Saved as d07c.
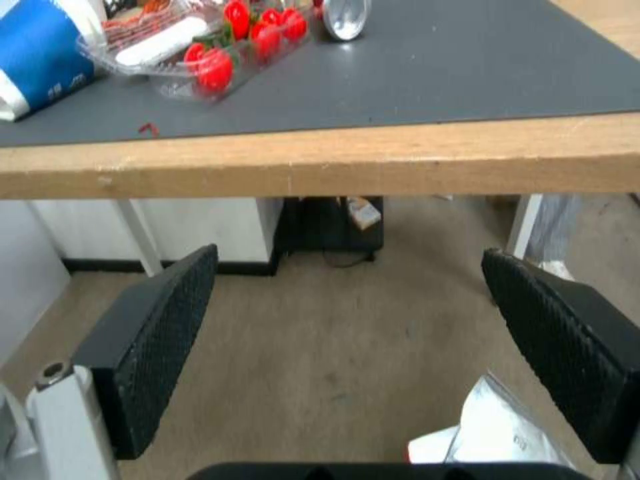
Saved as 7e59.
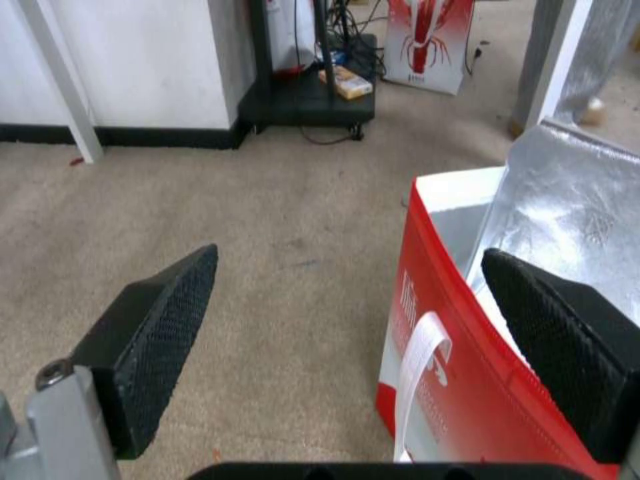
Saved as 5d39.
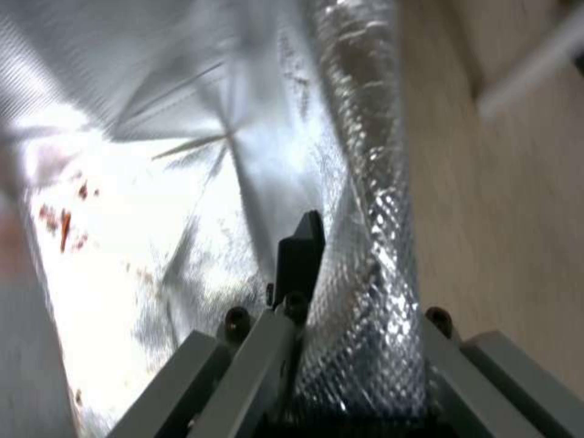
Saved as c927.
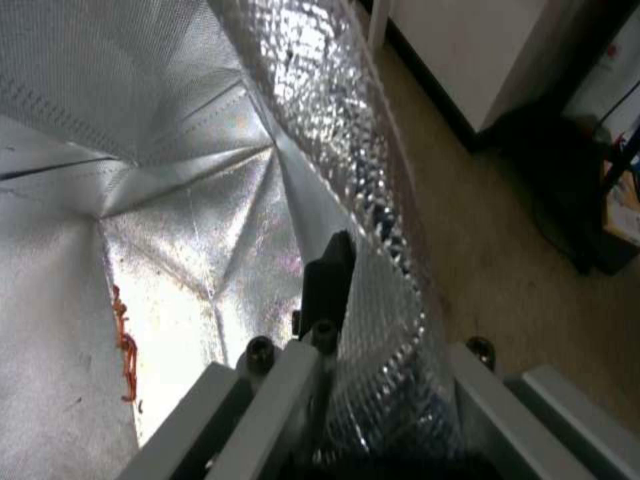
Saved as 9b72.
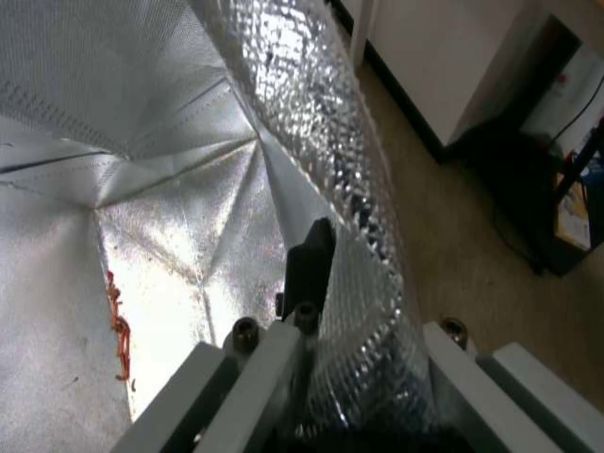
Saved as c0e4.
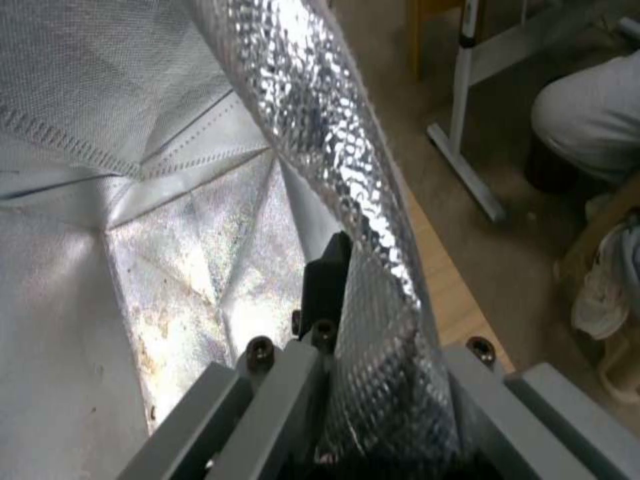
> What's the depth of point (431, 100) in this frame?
1639 millimeters.
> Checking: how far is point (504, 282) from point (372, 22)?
1634 millimeters.
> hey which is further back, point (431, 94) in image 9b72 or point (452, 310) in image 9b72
Point (431, 94) in image 9b72.
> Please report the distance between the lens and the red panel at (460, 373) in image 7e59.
210 millimeters.
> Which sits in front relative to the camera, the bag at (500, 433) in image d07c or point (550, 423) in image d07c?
The bag at (500, 433) in image d07c.
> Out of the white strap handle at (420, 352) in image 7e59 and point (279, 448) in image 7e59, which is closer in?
The white strap handle at (420, 352) in image 7e59.
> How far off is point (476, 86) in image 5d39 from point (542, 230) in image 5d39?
240 millimeters.
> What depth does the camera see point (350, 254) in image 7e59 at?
659 millimeters.
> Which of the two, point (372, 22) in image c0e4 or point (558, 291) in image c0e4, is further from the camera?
Point (372, 22) in image c0e4.
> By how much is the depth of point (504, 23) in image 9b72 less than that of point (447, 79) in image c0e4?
985 millimeters.
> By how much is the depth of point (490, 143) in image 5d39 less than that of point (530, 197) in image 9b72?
341 millimeters.
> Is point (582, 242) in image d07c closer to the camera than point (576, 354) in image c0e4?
No.
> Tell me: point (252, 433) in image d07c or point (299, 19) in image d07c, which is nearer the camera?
Point (299, 19) in image d07c.
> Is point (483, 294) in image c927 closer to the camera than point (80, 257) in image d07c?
Yes.
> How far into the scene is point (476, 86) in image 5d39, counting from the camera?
594 millimeters.
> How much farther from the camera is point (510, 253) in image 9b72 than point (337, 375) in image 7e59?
417 millimeters.
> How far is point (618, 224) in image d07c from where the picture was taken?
1161 millimeters.
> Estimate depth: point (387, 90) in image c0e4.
1761 millimeters.
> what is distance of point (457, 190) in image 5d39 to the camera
493 millimeters.
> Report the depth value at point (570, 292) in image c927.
803 millimeters.
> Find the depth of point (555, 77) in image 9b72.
764 millimeters.
